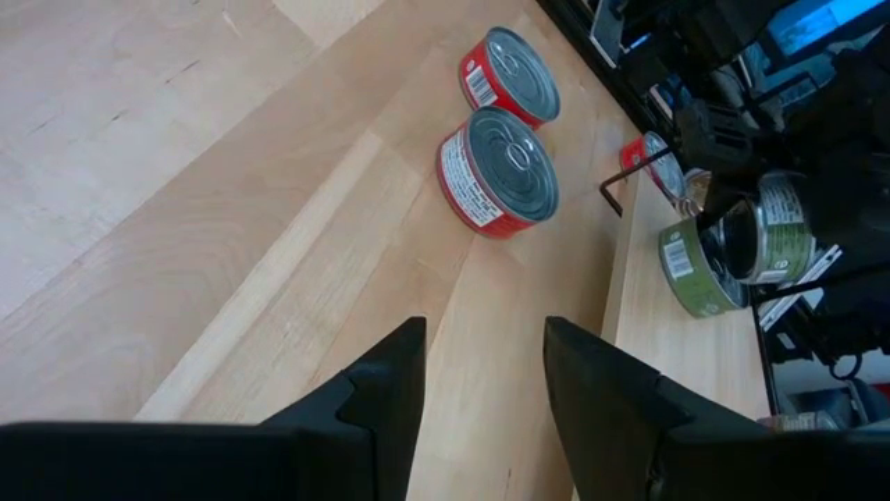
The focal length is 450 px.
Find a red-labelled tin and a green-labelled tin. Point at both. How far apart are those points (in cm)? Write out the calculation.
Red-labelled tin: at (508, 82), depth ≈ 33.9 cm
Green-labelled tin: at (709, 292), depth ≈ 34.1 cm
Offset in the image plane ≈ 22.1 cm
Depth offset = 34.1 − 33.9 = 0.2 cm
Distance = √(offset in the image plane² + depth offset²) = √(22.1² + 0.2²) = 22.1 cm
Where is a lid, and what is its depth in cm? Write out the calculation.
Location: (515, 166)
Edges: (484, 108), (540, 220)
Apparent span = √((540 − 484)² + (220 − 108)²) = 125 px
Actual span ≈ 8.4 cm
Distance from the camera = focal length × actual span ÷ apparent span = 450 × 8.4 ÷ 125 = 30.2 cm
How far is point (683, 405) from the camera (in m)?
0.062
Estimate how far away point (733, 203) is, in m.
0.323
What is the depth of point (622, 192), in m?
0.466
